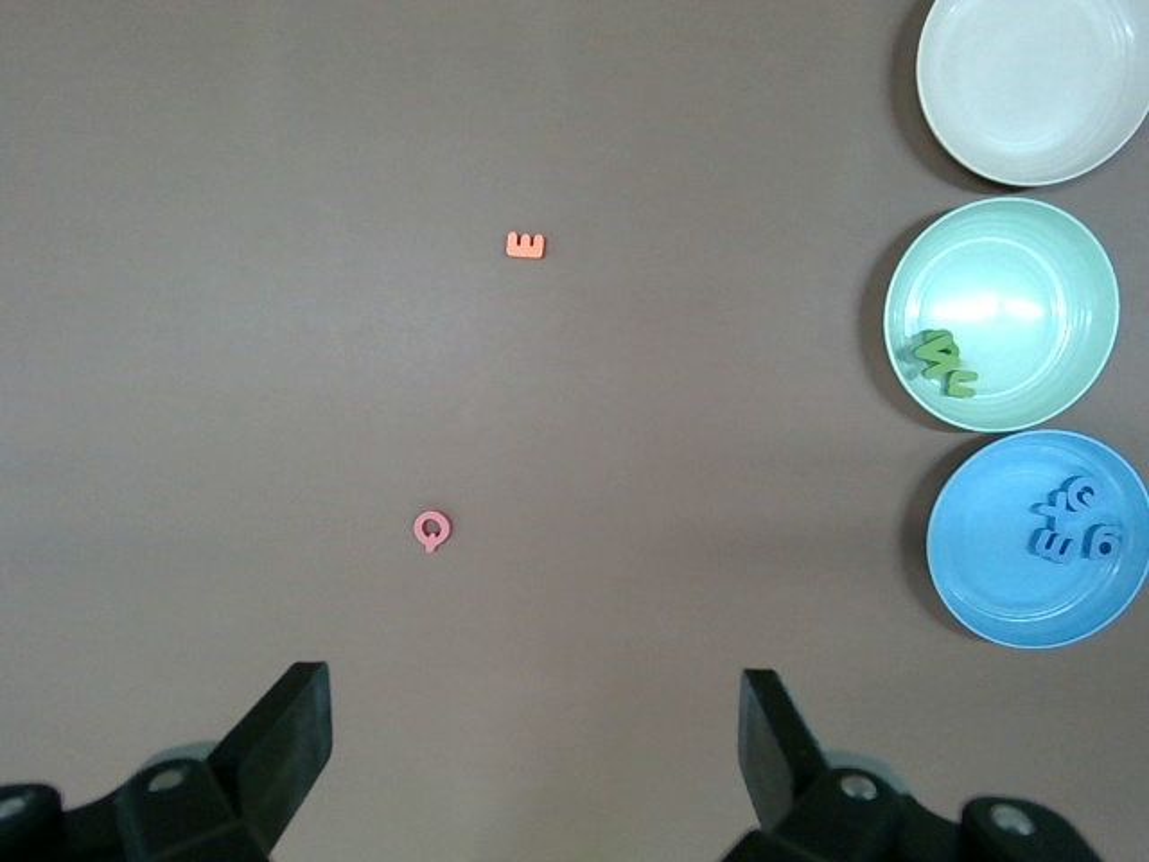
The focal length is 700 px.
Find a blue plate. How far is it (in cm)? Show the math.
Location: (1038, 521)
Endpoints: (1037, 431), (1037, 647)
Span in pixels = 647 - 431 = 216 px
Real span: about 19.5 cm
Distance from the camera = focal length * real span / span in pixels = 700 * 19.5 / 216 = 63.2 cm
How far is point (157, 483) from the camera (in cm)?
65.0
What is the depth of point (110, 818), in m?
0.10
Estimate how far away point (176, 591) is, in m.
0.66
